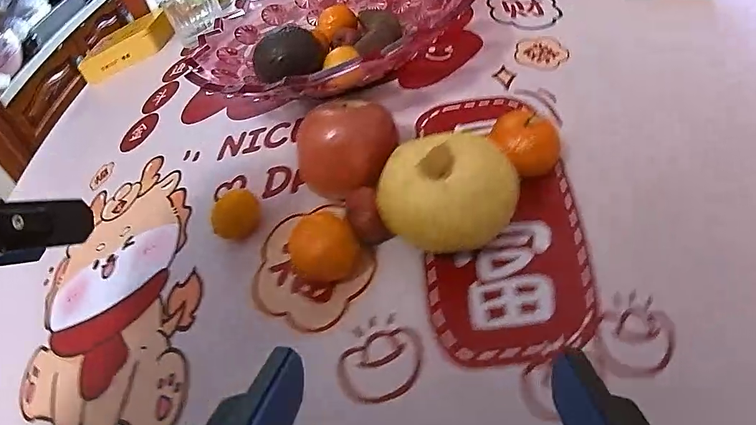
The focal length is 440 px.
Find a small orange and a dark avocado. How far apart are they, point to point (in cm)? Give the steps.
Small orange: at (527, 137), depth ~ 24.8 cm
Dark avocado: at (288, 50), depth ~ 29.3 cm
Offset across the image ~ 18.0 cm
Depth offset = 29.3 - 24.8 = 4.5 cm
Distance = sqrt(offset across the image**2 + depth offset**2) = sqrt(18.0**2 + 4.5**2) = 18.6 cm
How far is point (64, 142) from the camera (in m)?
0.47
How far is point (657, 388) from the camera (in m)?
0.18
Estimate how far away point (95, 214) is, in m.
0.34
